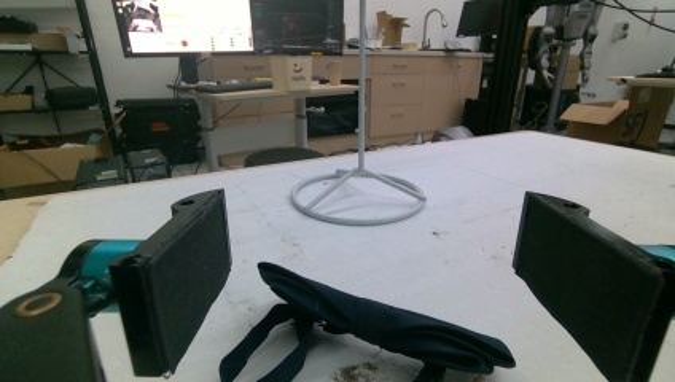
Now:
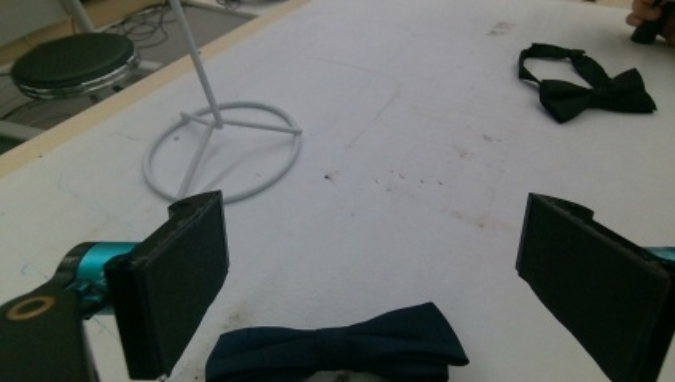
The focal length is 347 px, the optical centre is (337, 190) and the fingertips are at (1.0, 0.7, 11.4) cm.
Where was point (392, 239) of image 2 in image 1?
[480, 290]
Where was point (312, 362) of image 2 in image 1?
[349, 324]
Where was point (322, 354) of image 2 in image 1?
[360, 315]
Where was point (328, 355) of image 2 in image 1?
[365, 317]
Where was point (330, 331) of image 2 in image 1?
[371, 302]
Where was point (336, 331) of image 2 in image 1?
[381, 305]
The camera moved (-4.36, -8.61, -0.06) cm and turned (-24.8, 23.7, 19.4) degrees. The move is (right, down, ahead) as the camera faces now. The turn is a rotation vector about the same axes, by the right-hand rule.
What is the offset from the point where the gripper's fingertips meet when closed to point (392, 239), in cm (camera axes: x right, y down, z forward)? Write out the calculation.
In image 1: (480, 290)
Lens distortion: small
With the camera's turn undone = (480, 290) rotated by (24.8, -23.7, -19.4) degrees = (327, 110)
Disparity in y = 110 - 239 = -129 px
Pixels from centre = 110 - 190 = -80 px
Depth = (focal length * move down - pixels from centre * move ahead) / disparity = (347 * (-8.61) - (-80) * (-0.06)) / (-129) = (-2987.67 - 4.8) / (-129) = -2992.47 / (-129) = 23.2 cm
Right of the camera = (x - centre x) * depth / focal length = (392 - 337) * 23.2 / 347 = 3.7 cm
Down from the camera = (y - centre y) * depth / focal length = (239 - 190) * 23.2 / 347 = 3.3 cm
From the fingertips = (right, down, depth) - fingertips = (3.7, 3.3, 23.2) - (1.0, 0.7, 11.4) = (2.7, 2.6, 11.8) cm
Between the fingers? no
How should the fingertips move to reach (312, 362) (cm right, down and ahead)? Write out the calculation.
In image 1: (349, 324)
Lens distortion: small
With the camera's turn undone = (349, 324) rotated by (24.8, -23.7, -19.4) degrees = (223, 185)
Disparity in y = 185 - 362 = -177 px
Pixels from centre = 185 - 190 = -5 px
Depth = (focal length * move down - pixels from centre * move ahead) / disparity = (347 * (-8.61) - (-5) * (-0.06)) / (-177) = (-2987.67 - 0.3) / (-177) = -2987.97 / (-177) = 16.9 cm
Right of the camera = (x - centre x) * depth / focal length = (312 - 337) * 16.9 / 347 = -1.2 cm
Down from the camera = (y - centre y) * depth / focal length = (362 - 190) * 16.9 / 347 = 8.4 cm
From the fingertips = (right, down, depth) - fingertips = (-1.2, 8.4, 16.9) - (1.0, 0.7, 11.4) = (-2.2, 7.7, 5.5) cm
Between the fingers? no
